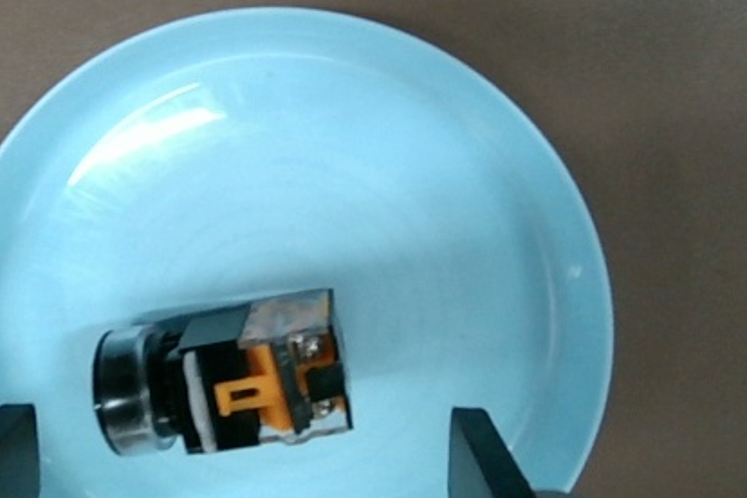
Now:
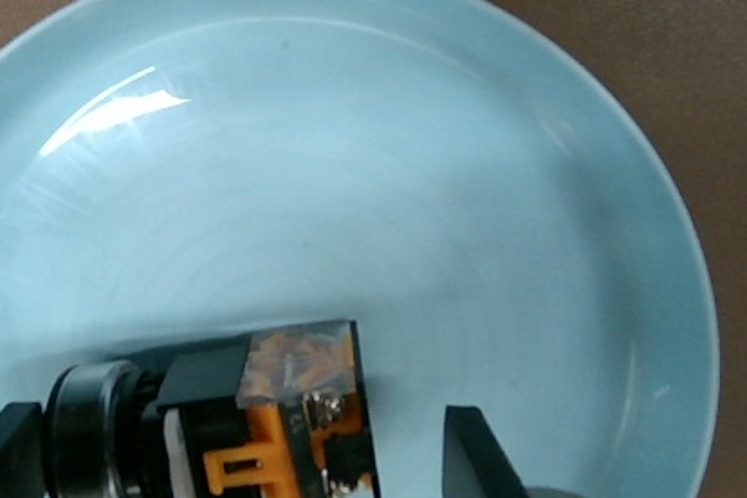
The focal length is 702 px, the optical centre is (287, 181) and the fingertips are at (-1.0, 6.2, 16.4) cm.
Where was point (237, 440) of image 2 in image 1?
[239, 373]
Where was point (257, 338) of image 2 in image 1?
[255, 304]
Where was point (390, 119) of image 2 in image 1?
[354, 131]
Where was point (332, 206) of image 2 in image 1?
[312, 198]
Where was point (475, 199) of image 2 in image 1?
[424, 192]
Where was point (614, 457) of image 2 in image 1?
[543, 391]
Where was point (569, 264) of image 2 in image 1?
[500, 243]
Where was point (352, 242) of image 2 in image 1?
[328, 226]
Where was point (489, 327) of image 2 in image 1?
[440, 291]
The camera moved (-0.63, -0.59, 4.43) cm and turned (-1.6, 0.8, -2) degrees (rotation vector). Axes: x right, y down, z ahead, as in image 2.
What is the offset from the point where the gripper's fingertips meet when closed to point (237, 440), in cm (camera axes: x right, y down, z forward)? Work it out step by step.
In image 1: (239, 373)
Lens distortion: small
Without the rotation = (239, 373) rotated by (1.6, -0.8, 2) degrees = (223, 350)
Shift in y = 350 − 440 = -90 px
Pixels from centre = 350 − 181 = 169 px
Depth = (focal length × move down − pixels from centre × move ahead) / shift = (702 × (-0.59) − 169 × 4.43) / (-90) = (-414.18 − 748.67) / (-90) = -1162.85 / (-90) = 12.9 cm
Right of the camera = (x − centre x) × depth / focal length = (237 − 287) × 12.9 / 702 = -0.9 cm
Down from the camera = (y − centre y) × depth / focal length = (440 − 181) × 12.9 / 702 = 4.8 cm
From the fingertips = (right, down, depth) − fingertips = (-0.9, 4.8, 12.9) − (-1.0, 6.2, 16.4) = (0.1, -1.4, -3.5) cm
Between the fingers? maybe
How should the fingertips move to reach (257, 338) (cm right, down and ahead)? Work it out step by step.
In image 1: (255, 304)
Lens distortion: small
Without the rotation = (255, 304) rotated by (1.6, -0.8, 2) degrees = (241, 283)
Shift in y = 283 − 338 = -55 px
Pixels from centre = 283 − 181 = 102 px
Depth = (focal length × move down − pixels from centre × move ahead) / shift = (702 × (-0.59) − 102 × 4.43) / (-55) = (-414.18 − 451.86) / (-55) = -866.04 / (-55) = 15.7 cm
Right of the camera = (x − centre x) × depth / focal length = (257 − 287) × 15.7 / 702 = -0.7 cm
Down from the camera = (y − centre y) × depth / focal length = (338 − 181) × 15.7 / 702 = 3.5 cm
From the fingertips = (right, down, depth) − fingertips = (-0.7, 3.5, 15.7) − (-1.0, 6.2, 16.4) = (0.3, -2.7, -0.7) cm
Between the fingers? no
